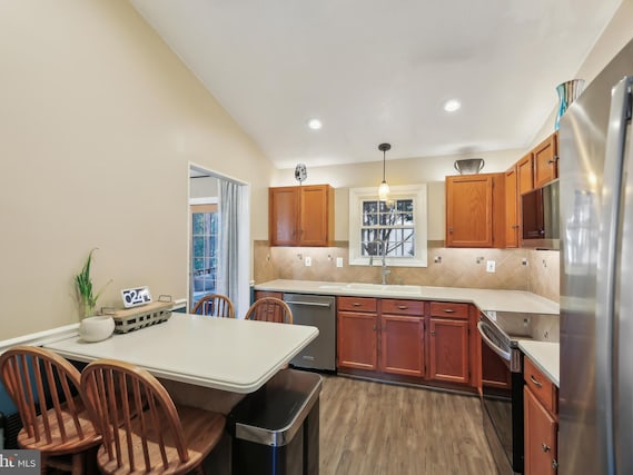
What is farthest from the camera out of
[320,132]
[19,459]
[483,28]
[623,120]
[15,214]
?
[320,132]

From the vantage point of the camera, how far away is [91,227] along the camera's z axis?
181 centimetres

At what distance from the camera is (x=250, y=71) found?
2532mm

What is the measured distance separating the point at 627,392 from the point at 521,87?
2.61 m

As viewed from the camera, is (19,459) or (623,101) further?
(19,459)

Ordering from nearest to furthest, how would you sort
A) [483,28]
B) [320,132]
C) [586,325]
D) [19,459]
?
[586,325] → [19,459] → [483,28] → [320,132]

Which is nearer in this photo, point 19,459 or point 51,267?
point 19,459

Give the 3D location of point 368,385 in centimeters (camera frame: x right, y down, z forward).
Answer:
(54, 153, 298)

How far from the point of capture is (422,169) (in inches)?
137

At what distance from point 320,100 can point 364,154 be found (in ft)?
3.29

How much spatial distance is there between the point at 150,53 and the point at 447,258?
3443mm

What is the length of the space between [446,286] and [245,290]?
2354 mm

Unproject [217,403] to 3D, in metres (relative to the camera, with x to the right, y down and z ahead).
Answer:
(-0.49, 0.82, 1.44)

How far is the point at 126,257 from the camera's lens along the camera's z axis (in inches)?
79.7

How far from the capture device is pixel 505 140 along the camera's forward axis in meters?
3.04

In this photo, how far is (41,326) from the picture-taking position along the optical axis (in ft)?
5.21

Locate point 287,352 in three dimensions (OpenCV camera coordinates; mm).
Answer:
(-138, 552, 1394)

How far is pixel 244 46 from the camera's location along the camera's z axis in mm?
2290

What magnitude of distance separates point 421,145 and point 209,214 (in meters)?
3.01

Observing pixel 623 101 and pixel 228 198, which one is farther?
pixel 228 198

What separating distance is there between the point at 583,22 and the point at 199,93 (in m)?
2.87

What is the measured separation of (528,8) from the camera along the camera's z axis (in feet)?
5.86

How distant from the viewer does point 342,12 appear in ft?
6.44
